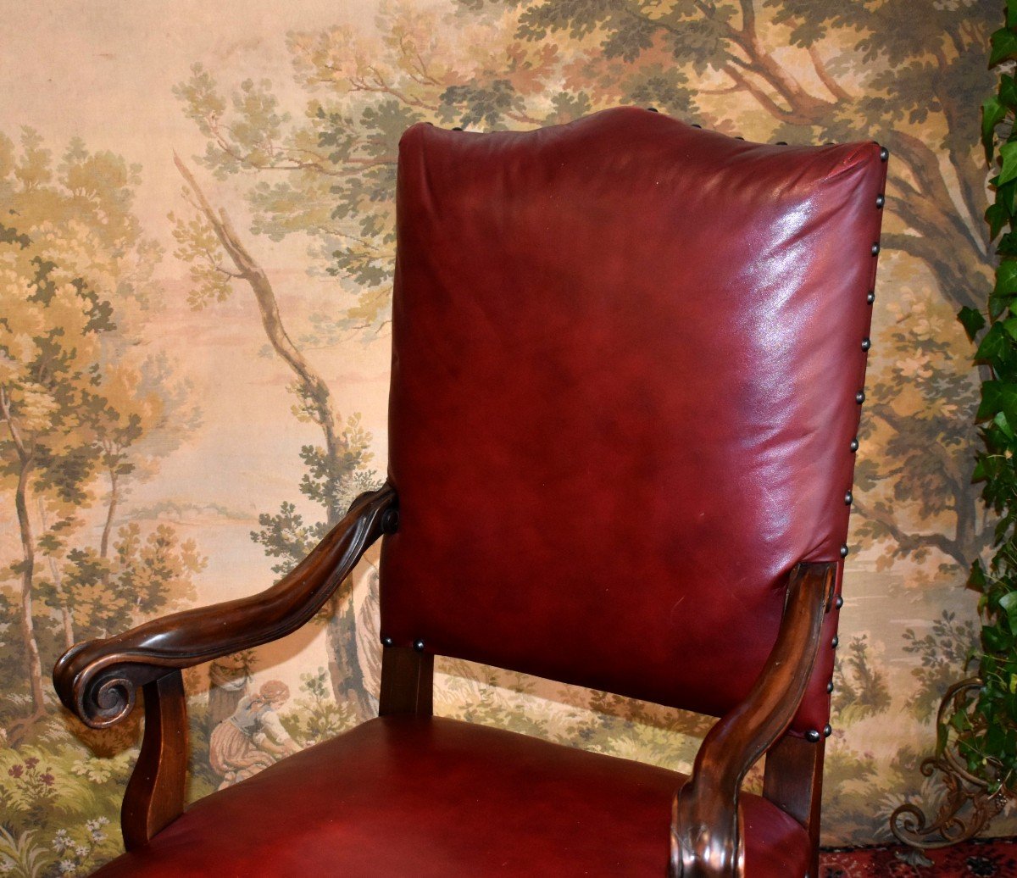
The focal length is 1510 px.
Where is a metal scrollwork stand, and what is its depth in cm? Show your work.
Pixel: (959, 793)
Edges: (930, 864), (975, 678)
Size in the image = √((975 − 930)² + (864 − 678)²) = 191 px
True size ≈ 27.0 cm
Depth = focal length × true size / size in the image = 1510 × 27.0 / 191 = 213.5 cm
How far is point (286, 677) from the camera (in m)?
2.137
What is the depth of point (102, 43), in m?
2.003
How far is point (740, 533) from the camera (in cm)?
145.6
